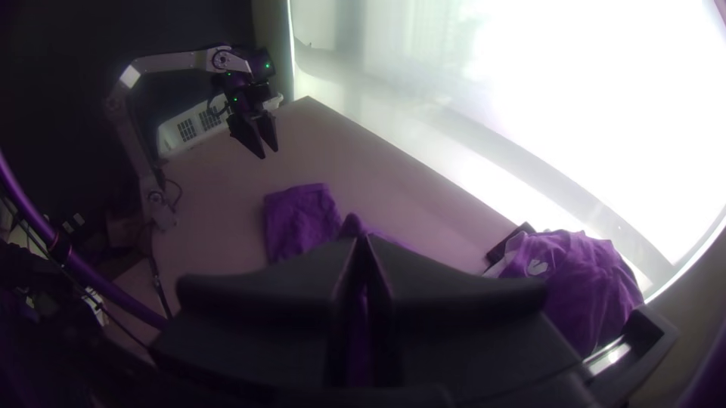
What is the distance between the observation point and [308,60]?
112.7cm

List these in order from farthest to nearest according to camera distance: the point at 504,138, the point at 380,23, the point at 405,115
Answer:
1. the point at 405,115
2. the point at 380,23
3. the point at 504,138

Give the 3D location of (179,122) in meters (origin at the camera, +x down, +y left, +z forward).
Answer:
(-0.243, 0.887, 1.006)

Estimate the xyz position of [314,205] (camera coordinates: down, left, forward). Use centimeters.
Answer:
(7.5, 11.6, 60.1)

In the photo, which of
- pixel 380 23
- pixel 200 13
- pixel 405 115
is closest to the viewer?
pixel 380 23

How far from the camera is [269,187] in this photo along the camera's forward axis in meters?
0.66

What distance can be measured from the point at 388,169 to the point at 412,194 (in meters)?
0.11

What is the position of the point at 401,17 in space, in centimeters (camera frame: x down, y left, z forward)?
(-47.6, -11.6, 68.3)

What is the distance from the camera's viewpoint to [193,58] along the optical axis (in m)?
0.43

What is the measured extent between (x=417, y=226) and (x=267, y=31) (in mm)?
1436

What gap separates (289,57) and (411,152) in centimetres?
85.8

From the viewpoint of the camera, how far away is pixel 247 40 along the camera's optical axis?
153.2cm

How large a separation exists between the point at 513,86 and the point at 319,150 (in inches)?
22.57

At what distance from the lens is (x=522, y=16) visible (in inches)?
17.07

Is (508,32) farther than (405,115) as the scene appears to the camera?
No

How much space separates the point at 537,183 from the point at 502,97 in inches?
10.02

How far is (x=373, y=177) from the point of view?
69.3 centimetres

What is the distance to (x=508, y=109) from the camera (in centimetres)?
58.4

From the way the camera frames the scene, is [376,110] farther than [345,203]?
Yes

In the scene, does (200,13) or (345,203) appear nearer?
(345,203)

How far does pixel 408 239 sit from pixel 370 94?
0.59m

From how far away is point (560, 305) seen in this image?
250 mm

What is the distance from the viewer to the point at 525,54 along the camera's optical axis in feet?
1.58
